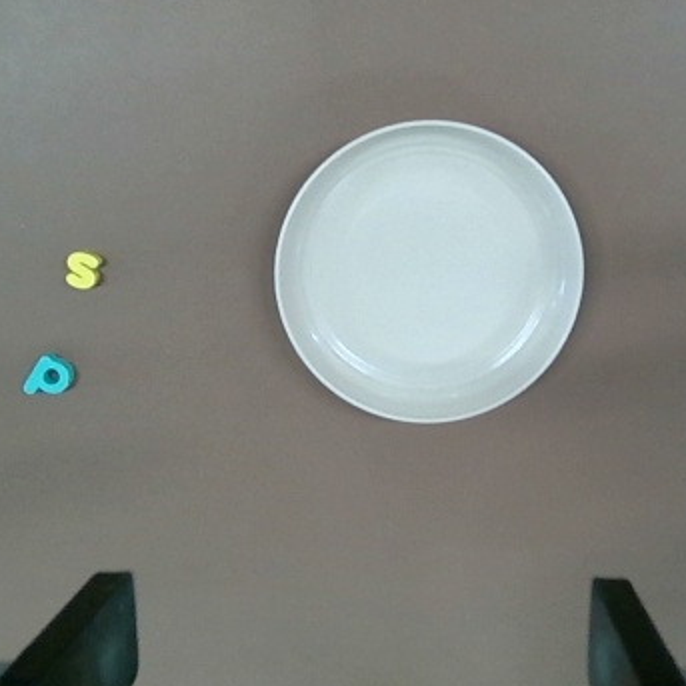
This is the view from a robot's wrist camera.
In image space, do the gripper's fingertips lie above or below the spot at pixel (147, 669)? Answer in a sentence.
In the frame, the gripper's fingertips are above the spot at pixel (147, 669).

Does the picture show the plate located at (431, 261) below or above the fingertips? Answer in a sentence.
In the picture, the plate located at (431, 261) is above the fingertips.

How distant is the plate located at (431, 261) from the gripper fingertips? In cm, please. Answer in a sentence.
The straight-line distance between the gripper tips and the plate located at (431, 261) is 36 cm.

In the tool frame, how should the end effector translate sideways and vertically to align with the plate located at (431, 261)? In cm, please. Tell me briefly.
Move the gripper 2 cm right and 5 cm up.

